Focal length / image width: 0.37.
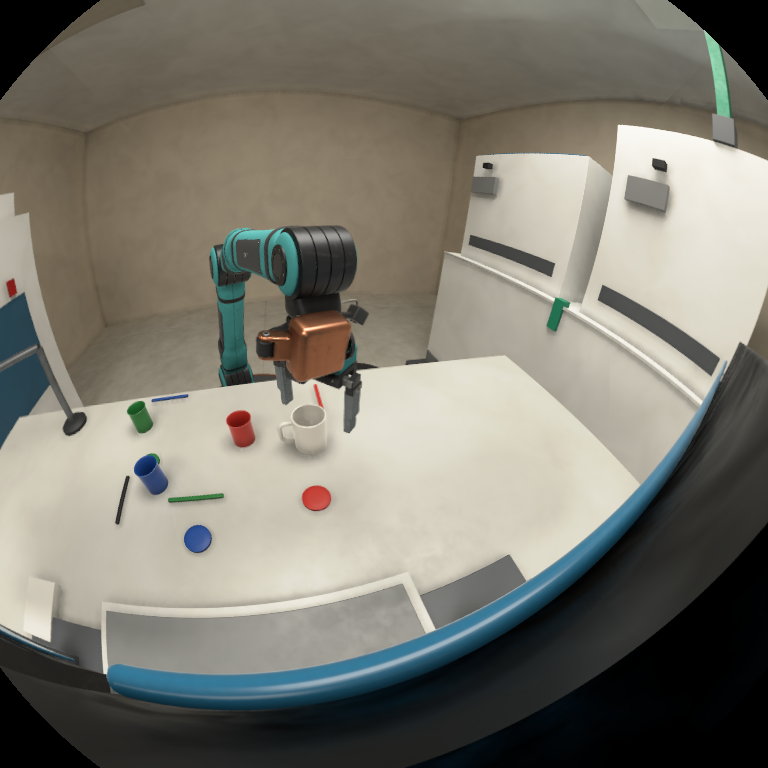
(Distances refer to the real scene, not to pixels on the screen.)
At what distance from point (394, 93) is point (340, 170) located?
1.315 meters

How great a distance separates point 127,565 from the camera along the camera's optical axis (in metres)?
0.324

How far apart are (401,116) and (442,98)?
2.267 feet

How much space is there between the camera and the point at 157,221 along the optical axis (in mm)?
2474

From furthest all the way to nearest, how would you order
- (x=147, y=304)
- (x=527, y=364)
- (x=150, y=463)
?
(x=147, y=304), (x=527, y=364), (x=150, y=463)

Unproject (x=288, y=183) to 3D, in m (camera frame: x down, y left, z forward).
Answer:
(-2.554, 1.216, 2.907)

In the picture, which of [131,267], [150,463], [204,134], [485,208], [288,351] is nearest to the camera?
[288,351]

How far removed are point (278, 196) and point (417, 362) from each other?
2780 mm

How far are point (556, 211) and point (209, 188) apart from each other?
3.733 metres

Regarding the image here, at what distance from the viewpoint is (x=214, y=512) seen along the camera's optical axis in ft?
1.592

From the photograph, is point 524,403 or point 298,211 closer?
point 524,403

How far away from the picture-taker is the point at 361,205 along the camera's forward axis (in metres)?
3.407

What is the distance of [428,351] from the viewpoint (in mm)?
2489

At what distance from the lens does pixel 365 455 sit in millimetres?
675

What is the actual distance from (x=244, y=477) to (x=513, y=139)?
3.960 meters

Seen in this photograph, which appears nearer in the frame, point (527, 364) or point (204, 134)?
point (527, 364)

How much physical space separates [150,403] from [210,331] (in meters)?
2.561

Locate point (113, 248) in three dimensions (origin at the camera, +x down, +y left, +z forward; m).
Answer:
(-1.832, 3.658, 2.340)

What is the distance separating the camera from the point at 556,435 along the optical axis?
2.586 ft

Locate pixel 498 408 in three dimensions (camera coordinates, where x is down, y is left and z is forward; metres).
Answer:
(0.079, -0.370, 0.878)

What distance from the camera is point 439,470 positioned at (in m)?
0.656

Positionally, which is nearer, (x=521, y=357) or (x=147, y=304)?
(x=521, y=357)

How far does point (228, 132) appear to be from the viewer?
7.190 feet
